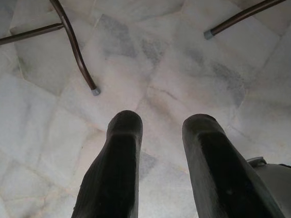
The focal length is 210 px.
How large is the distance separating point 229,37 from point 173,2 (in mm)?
202

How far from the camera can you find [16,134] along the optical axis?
2.476 feet

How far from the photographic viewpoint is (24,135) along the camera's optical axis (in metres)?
0.747

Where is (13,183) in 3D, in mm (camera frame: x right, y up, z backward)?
(-472, -265, -747)

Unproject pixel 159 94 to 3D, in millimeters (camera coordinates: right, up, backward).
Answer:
(43, 44, -653)

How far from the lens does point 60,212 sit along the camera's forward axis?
0.703 m

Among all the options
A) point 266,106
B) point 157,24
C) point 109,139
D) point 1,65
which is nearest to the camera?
point 109,139

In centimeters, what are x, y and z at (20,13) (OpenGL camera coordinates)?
(-47.8, 36.7, -81.1)

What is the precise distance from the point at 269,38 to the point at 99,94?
535mm

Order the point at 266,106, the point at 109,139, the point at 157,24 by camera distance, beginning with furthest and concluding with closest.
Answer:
1. the point at 157,24
2. the point at 266,106
3. the point at 109,139

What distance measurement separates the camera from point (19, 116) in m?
0.756

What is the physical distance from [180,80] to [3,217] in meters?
0.785

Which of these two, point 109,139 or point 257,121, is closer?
point 109,139

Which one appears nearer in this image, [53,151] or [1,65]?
[53,151]

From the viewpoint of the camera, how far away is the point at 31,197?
72.9 cm

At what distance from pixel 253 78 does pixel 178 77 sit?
217 mm

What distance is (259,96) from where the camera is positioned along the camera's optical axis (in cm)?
60.1

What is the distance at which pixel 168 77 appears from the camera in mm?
650

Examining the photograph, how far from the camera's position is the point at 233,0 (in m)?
0.618

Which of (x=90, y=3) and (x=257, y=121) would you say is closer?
(x=257, y=121)

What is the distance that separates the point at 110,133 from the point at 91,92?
24.98 inches

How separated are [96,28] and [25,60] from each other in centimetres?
29.8

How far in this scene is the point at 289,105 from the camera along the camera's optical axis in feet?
1.922
